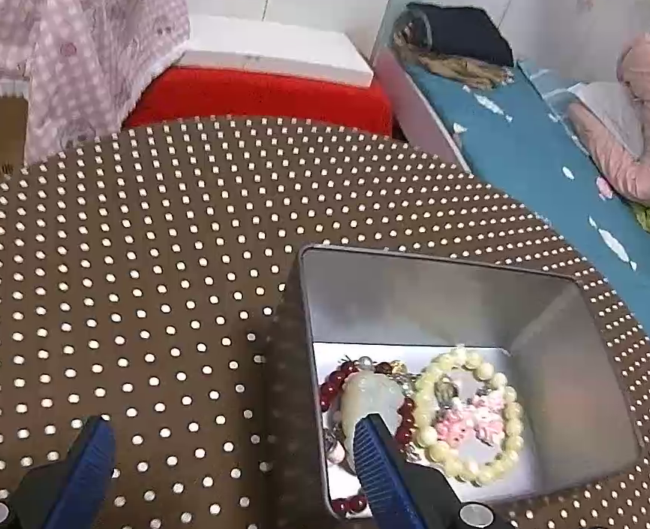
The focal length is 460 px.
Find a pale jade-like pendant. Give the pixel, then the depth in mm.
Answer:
(368,395), 201 mm

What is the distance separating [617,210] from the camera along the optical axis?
3.702 feet

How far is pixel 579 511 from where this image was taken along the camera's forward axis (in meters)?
0.202

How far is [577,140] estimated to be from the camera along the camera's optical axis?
1333 mm

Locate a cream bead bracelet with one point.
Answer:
(467,414)

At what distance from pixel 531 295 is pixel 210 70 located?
3.598ft

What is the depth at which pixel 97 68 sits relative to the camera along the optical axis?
59.9 cm

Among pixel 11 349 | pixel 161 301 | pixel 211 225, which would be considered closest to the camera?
pixel 11 349

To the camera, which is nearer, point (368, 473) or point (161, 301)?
point (368, 473)

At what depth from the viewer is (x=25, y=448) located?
0.146 metres

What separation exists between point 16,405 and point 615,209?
4.550 ft

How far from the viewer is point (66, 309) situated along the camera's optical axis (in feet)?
0.635

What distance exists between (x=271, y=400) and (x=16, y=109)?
2.473ft

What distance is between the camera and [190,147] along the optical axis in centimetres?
29.2

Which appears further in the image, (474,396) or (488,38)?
(488,38)

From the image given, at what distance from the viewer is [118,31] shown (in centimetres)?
78.8

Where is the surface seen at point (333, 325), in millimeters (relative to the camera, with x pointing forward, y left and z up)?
(205, -4, -27)

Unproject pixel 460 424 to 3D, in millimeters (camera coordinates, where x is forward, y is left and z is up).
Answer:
(211, -68, -75)

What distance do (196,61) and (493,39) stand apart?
0.876 m
